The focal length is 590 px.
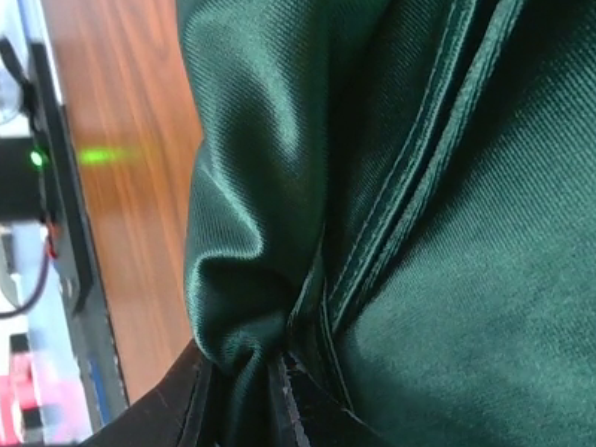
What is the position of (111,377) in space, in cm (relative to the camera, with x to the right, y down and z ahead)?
(-11.6, 9.6, 35.0)

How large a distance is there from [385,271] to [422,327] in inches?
0.53

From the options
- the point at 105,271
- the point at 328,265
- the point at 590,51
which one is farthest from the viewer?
the point at 105,271

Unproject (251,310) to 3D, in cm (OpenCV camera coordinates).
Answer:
(-1.0, 1.8, 12.0)

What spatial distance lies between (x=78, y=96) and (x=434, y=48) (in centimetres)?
30.2

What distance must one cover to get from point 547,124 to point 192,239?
0.068m

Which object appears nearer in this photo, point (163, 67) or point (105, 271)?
point (163, 67)

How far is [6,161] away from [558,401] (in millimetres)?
385

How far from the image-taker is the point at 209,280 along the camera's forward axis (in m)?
0.117

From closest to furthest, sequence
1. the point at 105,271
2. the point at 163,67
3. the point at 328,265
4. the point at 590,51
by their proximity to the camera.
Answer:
1. the point at 590,51
2. the point at 328,265
3. the point at 163,67
4. the point at 105,271

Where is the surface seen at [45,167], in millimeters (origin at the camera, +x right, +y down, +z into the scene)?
(-171, -38, 389)

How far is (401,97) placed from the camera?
0.108 m

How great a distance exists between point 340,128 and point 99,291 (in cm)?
27.5

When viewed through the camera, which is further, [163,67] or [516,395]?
[163,67]

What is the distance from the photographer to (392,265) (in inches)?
4.45

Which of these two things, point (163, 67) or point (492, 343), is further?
point (163, 67)

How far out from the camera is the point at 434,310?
0.342ft

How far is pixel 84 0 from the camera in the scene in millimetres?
316

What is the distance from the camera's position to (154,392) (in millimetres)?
100

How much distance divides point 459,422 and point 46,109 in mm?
381

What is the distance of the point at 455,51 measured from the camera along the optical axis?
9.6 centimetres

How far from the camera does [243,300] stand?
11.9 centimetres

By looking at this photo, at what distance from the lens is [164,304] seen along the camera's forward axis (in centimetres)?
24.5
